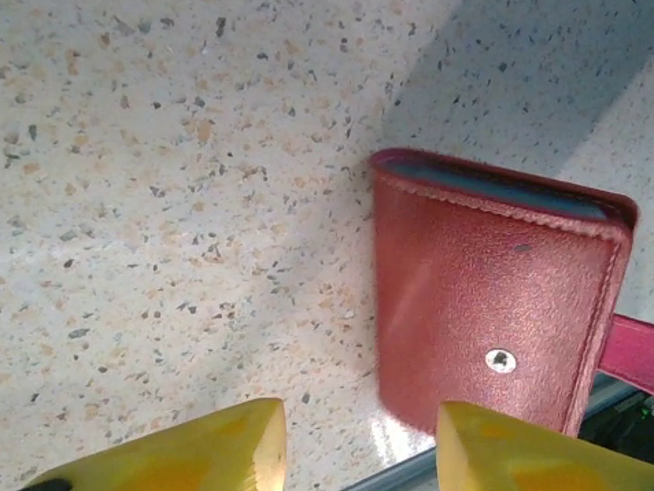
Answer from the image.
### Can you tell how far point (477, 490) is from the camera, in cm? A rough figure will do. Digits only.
6

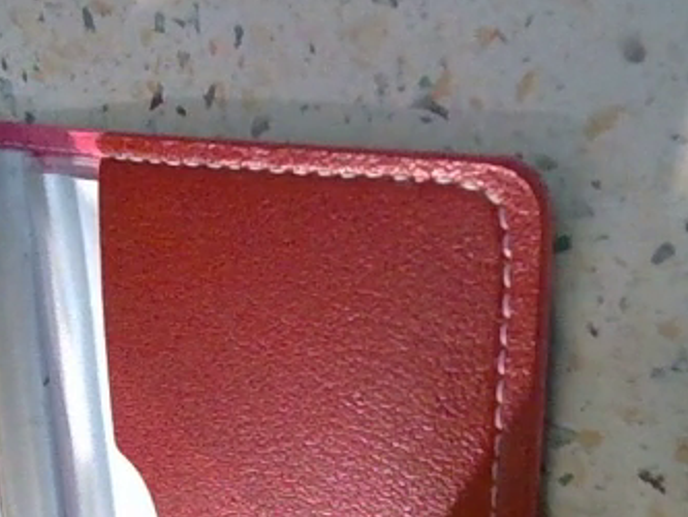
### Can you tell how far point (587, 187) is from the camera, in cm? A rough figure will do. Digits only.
8

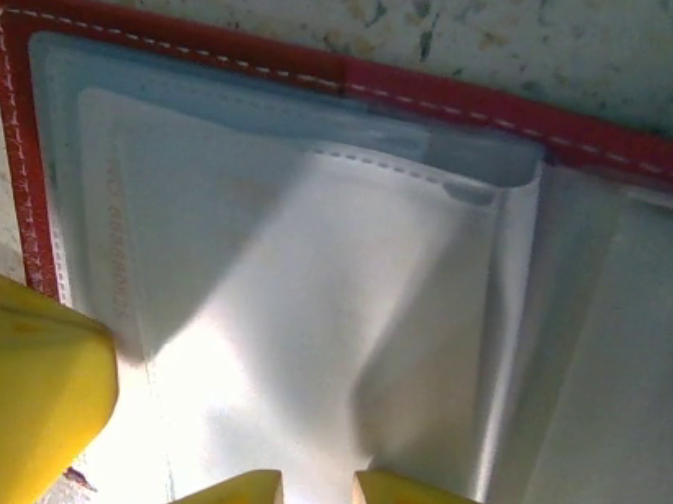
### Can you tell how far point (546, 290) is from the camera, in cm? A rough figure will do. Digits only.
7

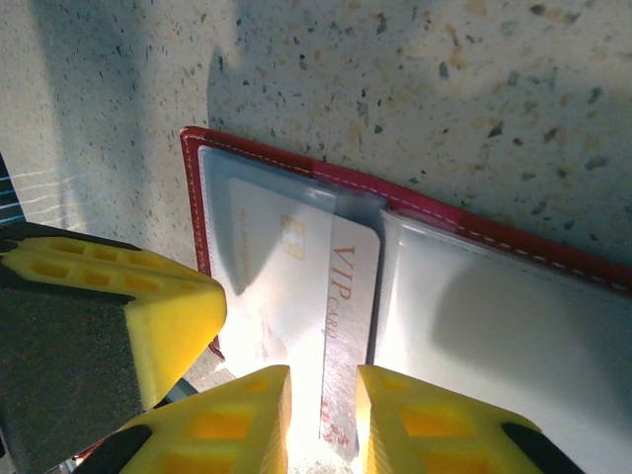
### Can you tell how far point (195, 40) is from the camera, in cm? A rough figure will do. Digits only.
12

